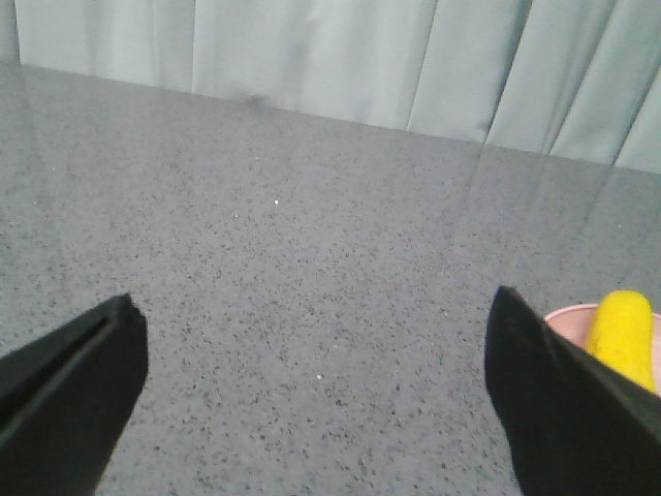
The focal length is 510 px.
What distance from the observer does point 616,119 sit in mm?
712

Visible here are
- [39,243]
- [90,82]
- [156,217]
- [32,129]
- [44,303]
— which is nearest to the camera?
[44,303]

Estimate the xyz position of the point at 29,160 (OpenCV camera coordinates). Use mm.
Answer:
(-301, -64, 509)

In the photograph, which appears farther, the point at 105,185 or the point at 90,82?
the point at 90,82

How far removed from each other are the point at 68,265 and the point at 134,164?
0.18 m

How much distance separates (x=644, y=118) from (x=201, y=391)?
0.70m

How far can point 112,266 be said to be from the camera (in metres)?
0.39

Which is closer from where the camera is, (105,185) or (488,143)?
(105,185)

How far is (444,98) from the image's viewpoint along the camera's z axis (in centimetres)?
71.2

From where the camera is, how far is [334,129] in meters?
0.70

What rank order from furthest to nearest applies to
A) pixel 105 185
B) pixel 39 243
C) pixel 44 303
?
pixel 105 185, pixel 39 243, pixel 44 303

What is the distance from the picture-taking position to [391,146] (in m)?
0.68

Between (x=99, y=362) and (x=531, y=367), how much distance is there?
0.07 meters

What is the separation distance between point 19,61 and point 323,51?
44.6cm

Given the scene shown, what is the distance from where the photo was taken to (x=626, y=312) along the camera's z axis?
34.7 cm

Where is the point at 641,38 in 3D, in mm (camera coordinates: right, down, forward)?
(398, -239, 654)

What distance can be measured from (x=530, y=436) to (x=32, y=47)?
83.6 cm

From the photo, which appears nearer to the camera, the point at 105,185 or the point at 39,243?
the point at 39,243

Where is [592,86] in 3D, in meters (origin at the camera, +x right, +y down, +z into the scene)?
(0.352, -0.187, 0.689)

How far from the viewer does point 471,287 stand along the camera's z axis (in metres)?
0.43

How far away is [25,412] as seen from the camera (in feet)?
0.21

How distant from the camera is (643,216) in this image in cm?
60.2

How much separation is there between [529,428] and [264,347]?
26.5 cm
